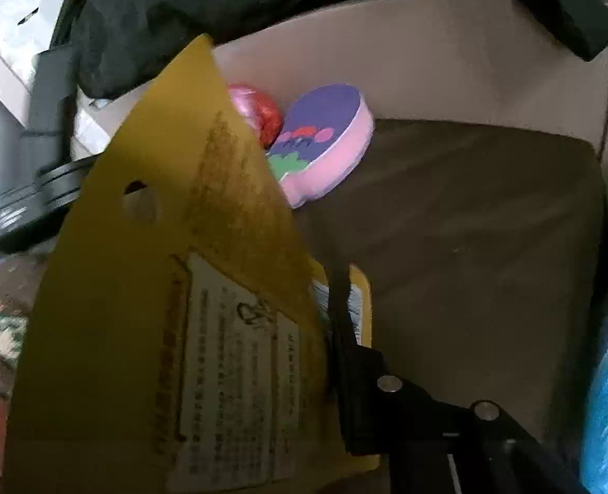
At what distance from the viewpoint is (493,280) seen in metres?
0.125

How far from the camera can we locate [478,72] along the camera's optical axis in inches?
6.40

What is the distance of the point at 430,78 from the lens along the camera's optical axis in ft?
0.618

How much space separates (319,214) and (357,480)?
0.148 m

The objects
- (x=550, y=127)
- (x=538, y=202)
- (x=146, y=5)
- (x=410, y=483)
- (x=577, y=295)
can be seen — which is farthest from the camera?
(x=146, y=5)

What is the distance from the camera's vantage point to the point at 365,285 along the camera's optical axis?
0.149 meters

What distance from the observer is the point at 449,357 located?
4.62 inches

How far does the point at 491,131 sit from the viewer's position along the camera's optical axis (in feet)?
0.549

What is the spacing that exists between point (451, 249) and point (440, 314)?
0.033m

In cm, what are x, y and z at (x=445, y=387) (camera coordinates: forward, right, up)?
(11.2, 5.6, -5.7)

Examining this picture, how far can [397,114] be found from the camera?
235 mm

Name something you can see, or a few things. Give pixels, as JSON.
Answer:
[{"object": "yellow pouch", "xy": [147, 302]}]

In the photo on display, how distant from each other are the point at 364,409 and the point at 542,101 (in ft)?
0.675

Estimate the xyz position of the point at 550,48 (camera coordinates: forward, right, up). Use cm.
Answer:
(11.5, 14.0, 11.3)

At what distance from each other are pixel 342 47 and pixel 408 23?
58 mm

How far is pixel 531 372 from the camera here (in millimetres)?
97

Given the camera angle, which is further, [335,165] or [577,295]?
[335,165]

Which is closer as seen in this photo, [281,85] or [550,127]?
[550,127]
